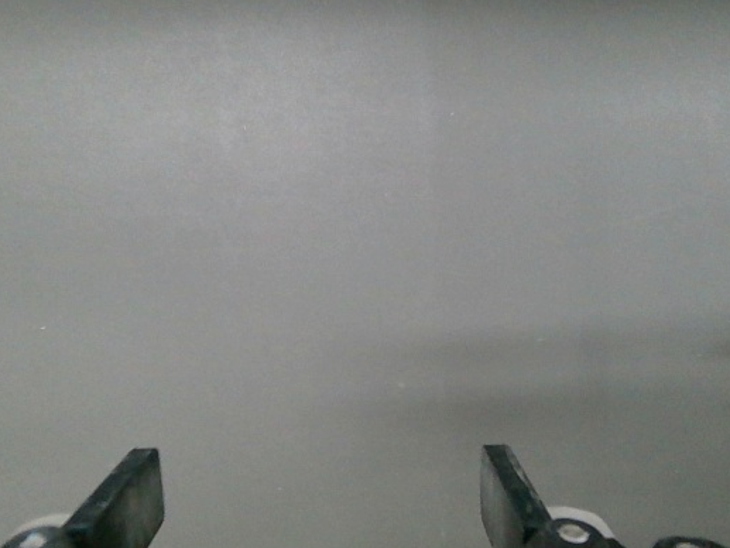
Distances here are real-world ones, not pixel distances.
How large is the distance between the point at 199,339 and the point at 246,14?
0.341 metres

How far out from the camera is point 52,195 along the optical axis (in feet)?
1.876

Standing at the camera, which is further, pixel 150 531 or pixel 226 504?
pixel 226 504

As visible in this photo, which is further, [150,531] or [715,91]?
[715,91]

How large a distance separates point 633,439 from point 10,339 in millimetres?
696

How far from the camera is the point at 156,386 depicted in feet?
1.964

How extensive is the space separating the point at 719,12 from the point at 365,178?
0.390m

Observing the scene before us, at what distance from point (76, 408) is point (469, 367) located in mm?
438

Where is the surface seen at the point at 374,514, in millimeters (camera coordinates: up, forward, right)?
(-273, 617, 11)

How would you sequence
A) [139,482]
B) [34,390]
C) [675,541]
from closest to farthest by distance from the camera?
1. [675,541]
2. [139,482]
3. [34,390]

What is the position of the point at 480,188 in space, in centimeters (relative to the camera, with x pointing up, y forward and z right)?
(8.9, 57.0, 12.0)

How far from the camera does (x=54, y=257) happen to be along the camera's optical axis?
580 millimetres

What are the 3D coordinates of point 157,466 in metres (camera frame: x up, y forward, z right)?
(-0.055, 0.154, -0.059)

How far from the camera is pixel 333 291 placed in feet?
1.918

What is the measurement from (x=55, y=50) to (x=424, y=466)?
1.935ft

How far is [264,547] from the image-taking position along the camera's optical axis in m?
0.623

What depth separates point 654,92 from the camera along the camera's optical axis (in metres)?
0.557

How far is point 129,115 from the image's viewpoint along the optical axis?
561 mm

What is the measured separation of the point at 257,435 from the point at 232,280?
17.6 centimetres

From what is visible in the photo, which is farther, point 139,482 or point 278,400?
point 278,400

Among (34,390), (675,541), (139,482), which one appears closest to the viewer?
(675,541)

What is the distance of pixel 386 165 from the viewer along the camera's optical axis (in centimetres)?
56.8

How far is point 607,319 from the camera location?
58.8cm
